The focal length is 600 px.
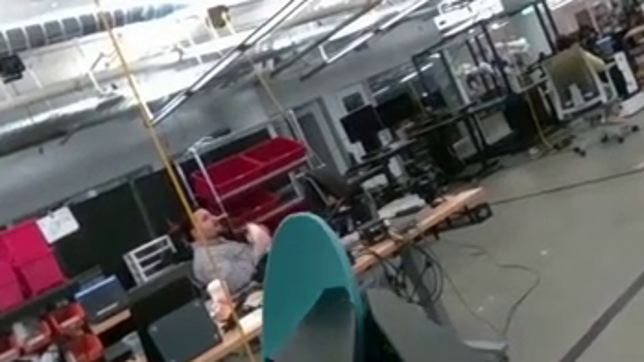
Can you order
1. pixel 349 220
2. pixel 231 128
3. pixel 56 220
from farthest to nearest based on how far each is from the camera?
1. pixel 231 128
2. pixel 56 220
3. pixel 349 220

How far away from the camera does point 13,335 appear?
1.875m

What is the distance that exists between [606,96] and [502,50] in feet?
3.420

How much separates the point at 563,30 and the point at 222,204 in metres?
3.513

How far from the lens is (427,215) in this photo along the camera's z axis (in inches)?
111.83

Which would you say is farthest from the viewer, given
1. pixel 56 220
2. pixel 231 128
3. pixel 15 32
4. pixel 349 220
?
pixel 231 128

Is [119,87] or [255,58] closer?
[119,87]

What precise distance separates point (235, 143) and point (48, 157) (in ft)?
4.958

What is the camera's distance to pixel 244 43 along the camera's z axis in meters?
5.025

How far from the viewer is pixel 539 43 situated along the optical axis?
575.2cm

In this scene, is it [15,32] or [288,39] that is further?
[288,39]

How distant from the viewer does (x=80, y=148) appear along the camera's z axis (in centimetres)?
464.1

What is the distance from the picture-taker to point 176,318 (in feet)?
7.042

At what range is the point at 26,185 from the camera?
439.0cm

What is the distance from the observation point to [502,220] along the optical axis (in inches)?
202.61

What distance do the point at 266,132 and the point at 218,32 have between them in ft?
3.062

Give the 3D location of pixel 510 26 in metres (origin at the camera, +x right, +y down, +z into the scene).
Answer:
(1.756, -1.439, 5.749)

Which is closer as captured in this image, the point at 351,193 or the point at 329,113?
the point at 351,193

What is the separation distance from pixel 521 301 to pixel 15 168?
3.645 meters

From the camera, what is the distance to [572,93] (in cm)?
573.2

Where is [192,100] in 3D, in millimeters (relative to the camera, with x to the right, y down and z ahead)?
(-1105, -680, 5084)

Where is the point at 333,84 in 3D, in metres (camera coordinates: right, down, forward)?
(0.092, -0.868, 5.453)

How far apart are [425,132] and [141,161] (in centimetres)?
256.7
